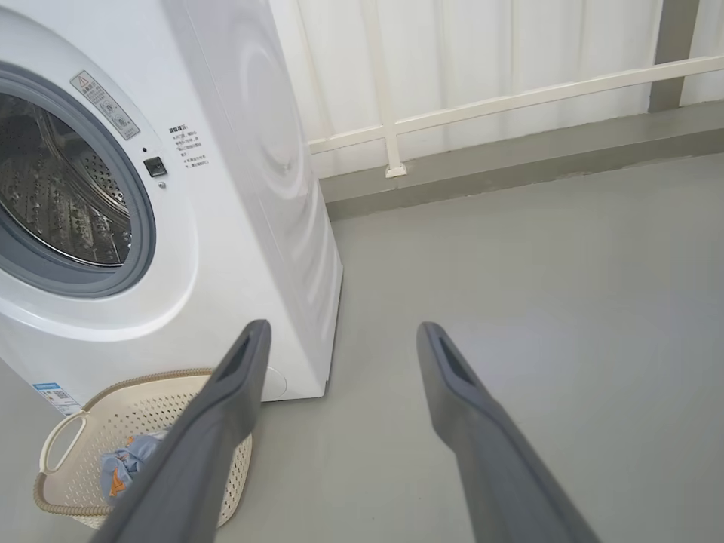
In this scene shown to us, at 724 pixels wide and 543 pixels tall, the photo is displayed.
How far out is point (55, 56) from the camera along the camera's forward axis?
348 millimetres

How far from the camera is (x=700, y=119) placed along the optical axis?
106.7 centimetres

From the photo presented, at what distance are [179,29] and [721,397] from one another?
79.0cm

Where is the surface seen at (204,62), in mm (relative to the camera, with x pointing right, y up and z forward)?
(-169, 226, 379)

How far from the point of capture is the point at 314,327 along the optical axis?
2.081 feet

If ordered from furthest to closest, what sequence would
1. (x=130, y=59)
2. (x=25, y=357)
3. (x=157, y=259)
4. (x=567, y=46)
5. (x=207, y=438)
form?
(x=567, y=46), (x=25, y=357), (x=157, y=259), (x=130, y=59), (x=207, y=438)

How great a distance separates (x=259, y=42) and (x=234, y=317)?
42.7cm

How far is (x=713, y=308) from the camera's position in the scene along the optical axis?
628 millimetres

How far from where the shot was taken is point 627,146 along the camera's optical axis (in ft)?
3.496

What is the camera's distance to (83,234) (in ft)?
1.947

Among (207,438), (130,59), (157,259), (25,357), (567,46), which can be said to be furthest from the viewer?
(567,46)

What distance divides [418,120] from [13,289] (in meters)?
1.088

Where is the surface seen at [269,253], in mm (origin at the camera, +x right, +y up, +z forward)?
(-124, 24, 488)

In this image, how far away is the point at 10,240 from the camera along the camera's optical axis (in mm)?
516

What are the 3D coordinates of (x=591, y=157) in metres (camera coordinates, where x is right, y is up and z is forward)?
(0.661, 0.327, 1.099)

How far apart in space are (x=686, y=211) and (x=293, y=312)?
910 mm

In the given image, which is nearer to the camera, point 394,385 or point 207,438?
point 207,438

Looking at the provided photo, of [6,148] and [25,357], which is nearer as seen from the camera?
[6,148]

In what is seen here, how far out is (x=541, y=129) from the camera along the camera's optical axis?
124.6 centimetres

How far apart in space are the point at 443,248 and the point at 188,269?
653 mm

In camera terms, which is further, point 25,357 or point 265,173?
point 25,357

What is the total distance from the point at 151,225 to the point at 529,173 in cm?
106.0

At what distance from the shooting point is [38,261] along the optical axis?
52.9 cm
